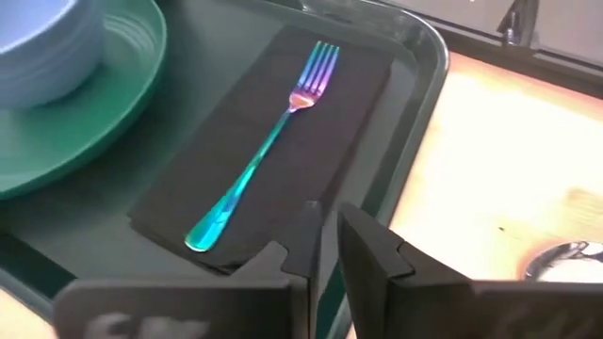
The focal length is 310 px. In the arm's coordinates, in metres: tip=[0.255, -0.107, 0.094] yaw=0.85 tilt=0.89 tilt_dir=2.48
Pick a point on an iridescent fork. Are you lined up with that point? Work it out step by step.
Iridescent fork: at (268, 146)
Going straight down, the gripper lands at: (328, 275)
Offset right in the picture ≈ -0.044 m
Offset up in the picture ≈ 0.103 m
Picture right, in the arm's axes = (cos(yaw), sin(yaw)) = (cos(0.85), sin(0.85)) = (0.660, 0.751)
Picture up, in the arm's axes = (-sin(yaw), cos(yaw)) = (-0.751, 0.660)
Move = offset right * picture right + offset up * picture up = -0.044 * (0.660, 0.751) + 0.103 * (-0.751, 0.660) = (-0.106, 0.035) m
Goal = tip + move = (0.255, -0.107) + (-0.106, 0.035) = (0.149, -0.072) m
Distance to move = sqrt((-0.106)^2 + 0.035^2) = 0.112 m
Lined up (within 0.02 m)? 0.112 >= 0.02, so no
